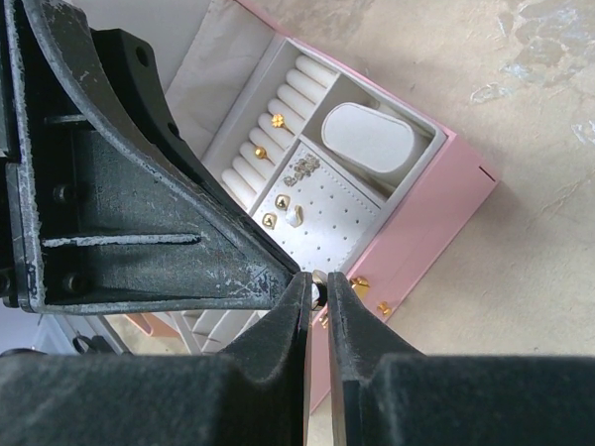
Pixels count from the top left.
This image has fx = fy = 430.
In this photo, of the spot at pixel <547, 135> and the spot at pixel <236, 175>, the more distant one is the spot at pixel <236, 175>.
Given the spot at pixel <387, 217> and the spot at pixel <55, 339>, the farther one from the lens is the spot at pixel <55, 339>.
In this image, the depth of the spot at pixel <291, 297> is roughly 115 millimetres.
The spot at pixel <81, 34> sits 145 millimetres from the camera.
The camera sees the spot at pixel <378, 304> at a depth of 283 millimetres.
